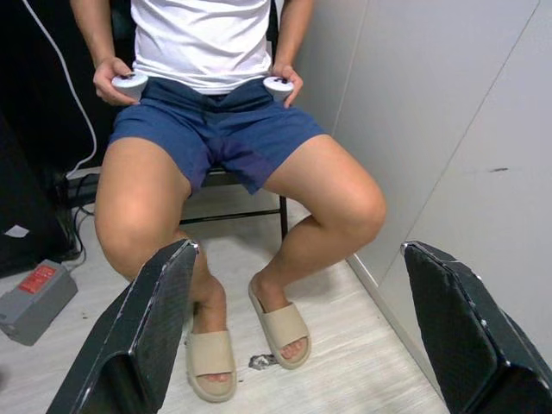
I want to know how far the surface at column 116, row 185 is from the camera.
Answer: Somewhere near 20.9 in.
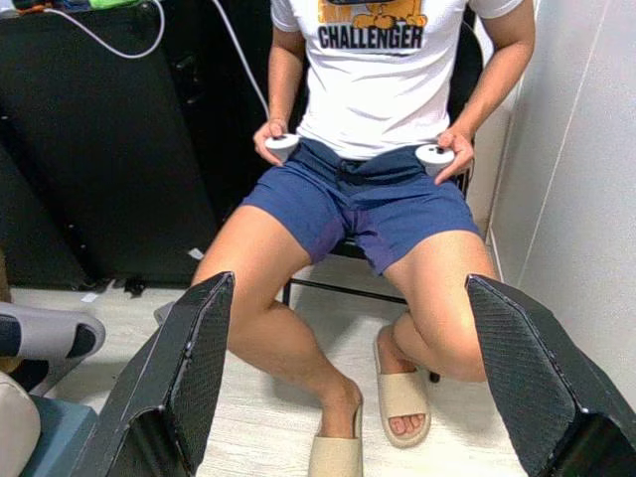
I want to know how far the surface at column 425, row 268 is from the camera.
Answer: Somewhere near 24.3 in.
